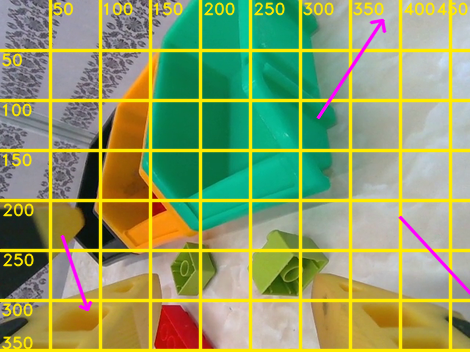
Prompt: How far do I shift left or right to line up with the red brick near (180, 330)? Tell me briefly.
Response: 4.4 cm left.

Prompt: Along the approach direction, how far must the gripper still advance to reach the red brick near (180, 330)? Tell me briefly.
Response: That'd be 8.4 cm.

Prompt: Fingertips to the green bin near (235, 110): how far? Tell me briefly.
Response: Distance is 21.2 cm.

